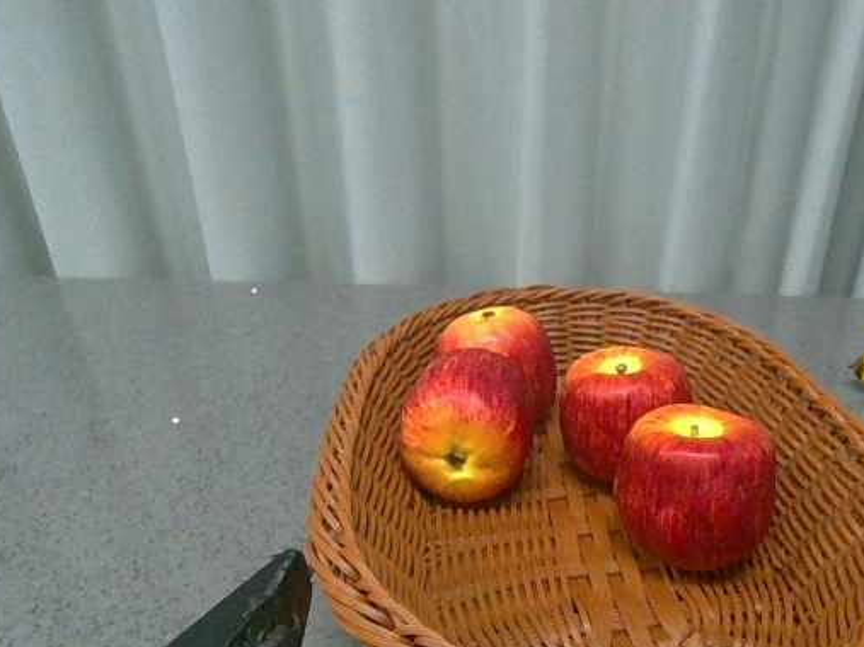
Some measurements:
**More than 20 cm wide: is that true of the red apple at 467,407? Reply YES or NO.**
NO

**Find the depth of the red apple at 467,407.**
31 cm

